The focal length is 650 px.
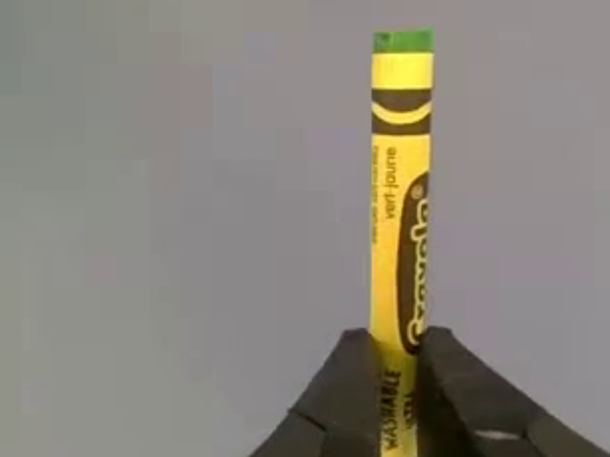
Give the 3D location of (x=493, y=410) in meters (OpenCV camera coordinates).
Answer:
(0.022, 0.021, 0.072)

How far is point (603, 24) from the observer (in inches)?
5.97

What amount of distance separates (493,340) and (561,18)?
7.9 cm

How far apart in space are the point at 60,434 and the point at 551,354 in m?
0.127

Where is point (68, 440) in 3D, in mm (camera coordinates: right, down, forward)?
(-61, 55, 166)

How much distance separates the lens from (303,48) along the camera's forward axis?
0.156m

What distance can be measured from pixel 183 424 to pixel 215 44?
9.5cm

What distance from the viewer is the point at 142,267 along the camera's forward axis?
0.162m

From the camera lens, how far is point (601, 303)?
6.15 inches

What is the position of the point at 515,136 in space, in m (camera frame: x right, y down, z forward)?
(0.051, -0.022, 0.155)

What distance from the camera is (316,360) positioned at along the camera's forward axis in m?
0.161

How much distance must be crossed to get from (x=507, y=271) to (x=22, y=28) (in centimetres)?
13.1

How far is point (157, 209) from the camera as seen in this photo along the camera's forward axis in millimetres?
161

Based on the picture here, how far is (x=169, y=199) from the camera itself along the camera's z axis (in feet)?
0.526

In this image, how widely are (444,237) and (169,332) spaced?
0.072 meters

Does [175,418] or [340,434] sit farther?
[175,418]

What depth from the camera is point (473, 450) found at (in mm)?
66

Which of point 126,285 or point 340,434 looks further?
point 126,285

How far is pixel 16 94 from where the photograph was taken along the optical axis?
160mm

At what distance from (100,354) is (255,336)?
0.130 feet
